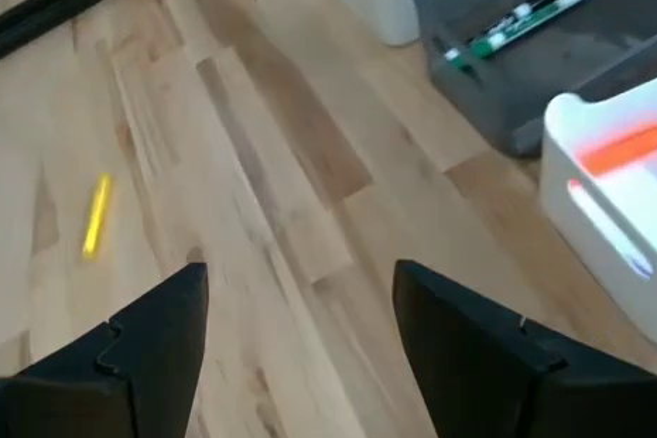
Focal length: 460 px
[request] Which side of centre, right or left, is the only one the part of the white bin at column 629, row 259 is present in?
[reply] Right
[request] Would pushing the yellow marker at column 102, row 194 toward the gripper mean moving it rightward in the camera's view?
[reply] Yes
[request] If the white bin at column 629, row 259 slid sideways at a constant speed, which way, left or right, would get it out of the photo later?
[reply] Left
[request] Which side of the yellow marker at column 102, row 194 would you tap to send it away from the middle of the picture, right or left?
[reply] Right
